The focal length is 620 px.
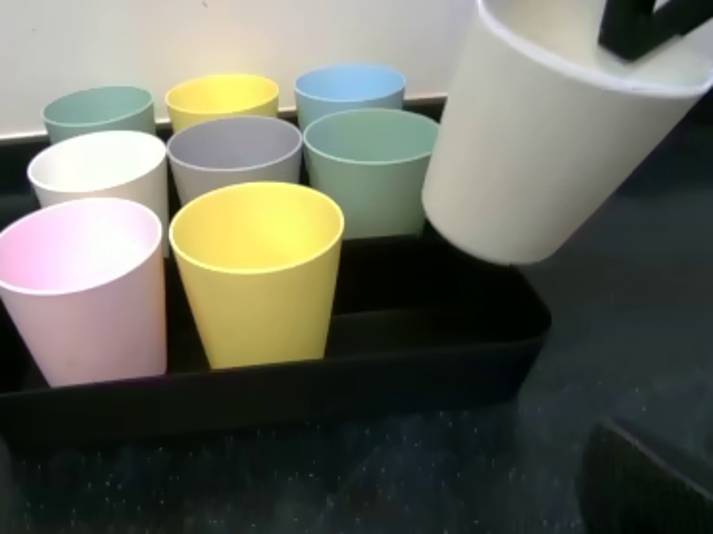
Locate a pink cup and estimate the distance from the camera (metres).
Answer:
(81, 291), 0.220 metres

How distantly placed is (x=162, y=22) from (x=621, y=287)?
342 mm

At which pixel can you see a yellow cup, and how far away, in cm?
[254, 271], 22.8 cm

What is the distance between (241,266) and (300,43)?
0.755 feet

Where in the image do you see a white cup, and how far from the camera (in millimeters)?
(552,118), 206 millimeters

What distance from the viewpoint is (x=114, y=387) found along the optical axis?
9.67 inches

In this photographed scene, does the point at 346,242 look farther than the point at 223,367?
Yes

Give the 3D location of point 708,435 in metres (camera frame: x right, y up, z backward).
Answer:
(0.149, -0.072, -0.299)

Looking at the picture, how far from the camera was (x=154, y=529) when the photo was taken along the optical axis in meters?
0.239

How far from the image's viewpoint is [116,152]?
0.347 meters

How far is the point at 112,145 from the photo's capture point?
34.7 centimetres

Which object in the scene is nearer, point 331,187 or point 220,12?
point 331,187

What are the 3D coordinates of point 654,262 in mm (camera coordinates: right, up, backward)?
(177, 3, -411)

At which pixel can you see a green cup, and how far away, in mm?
(369,166), 324 mm

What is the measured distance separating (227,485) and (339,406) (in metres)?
0.060

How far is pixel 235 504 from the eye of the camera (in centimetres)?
25.1

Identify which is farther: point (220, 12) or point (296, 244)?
point (220, 12)

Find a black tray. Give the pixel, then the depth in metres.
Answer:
(264,394), 0.268 metres

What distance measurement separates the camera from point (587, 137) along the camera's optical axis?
208mm

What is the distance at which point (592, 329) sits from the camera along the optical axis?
0.356 metres

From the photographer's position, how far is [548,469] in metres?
0.277

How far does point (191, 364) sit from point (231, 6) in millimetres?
263
